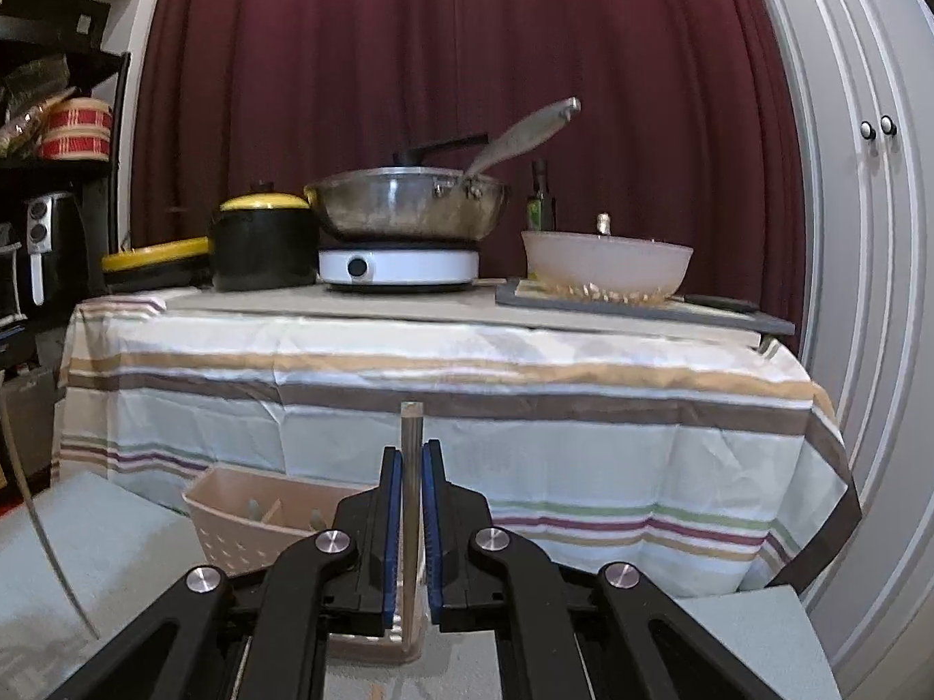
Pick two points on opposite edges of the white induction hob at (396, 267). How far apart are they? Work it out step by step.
Actual size ≈ 23.5 cm
Edge pixels: (319, 267), (478, 267)
Apparent size = 478 − 319 = 159 px
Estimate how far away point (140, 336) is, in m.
0.568
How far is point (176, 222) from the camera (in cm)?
105.1
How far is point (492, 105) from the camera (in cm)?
79.8
